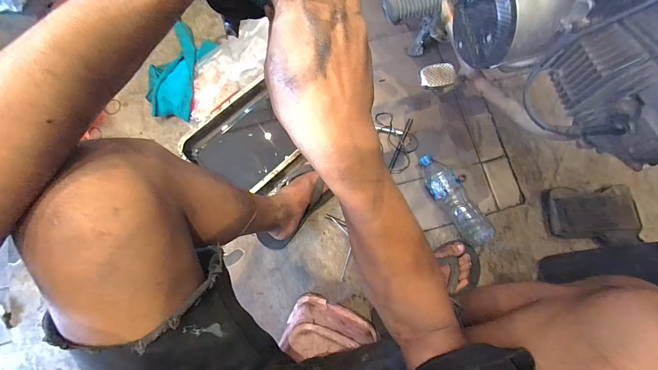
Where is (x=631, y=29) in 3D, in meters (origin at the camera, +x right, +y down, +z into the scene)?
(0.379, -0.196, 0.356)

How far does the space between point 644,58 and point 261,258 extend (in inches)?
28.43

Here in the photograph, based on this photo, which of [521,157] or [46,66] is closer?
[46,66]

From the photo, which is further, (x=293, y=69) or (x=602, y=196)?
(x=602, y=196)

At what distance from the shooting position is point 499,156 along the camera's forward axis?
74.1 centimetres

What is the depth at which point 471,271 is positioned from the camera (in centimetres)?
65.8

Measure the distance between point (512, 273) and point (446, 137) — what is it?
361mm

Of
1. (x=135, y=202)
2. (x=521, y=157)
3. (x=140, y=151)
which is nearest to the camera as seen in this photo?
(x=135, y=202)

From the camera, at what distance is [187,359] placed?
0.29 metres

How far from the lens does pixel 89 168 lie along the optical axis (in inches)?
7.93

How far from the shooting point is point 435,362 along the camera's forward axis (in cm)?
23.7

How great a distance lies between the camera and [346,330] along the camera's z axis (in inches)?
21.58

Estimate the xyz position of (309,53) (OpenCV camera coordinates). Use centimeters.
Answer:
(-1.2, -8.0, 17.2)

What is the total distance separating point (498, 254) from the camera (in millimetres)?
678

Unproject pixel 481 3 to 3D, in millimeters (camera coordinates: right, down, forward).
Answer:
(217, -258, 403)

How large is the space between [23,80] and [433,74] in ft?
1.50

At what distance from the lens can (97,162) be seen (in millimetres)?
206

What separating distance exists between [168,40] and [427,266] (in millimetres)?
910

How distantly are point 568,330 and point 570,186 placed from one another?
66.4 cm

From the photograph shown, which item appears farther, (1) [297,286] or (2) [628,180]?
(2) [628,180]

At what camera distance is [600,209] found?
27.26 inches

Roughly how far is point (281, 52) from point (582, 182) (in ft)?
2.90

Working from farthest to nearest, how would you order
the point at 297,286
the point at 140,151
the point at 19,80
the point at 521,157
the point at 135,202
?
the point at 521,157
the point at 297,286
the point at 140,151
the point at 135,202
the point at 19,80
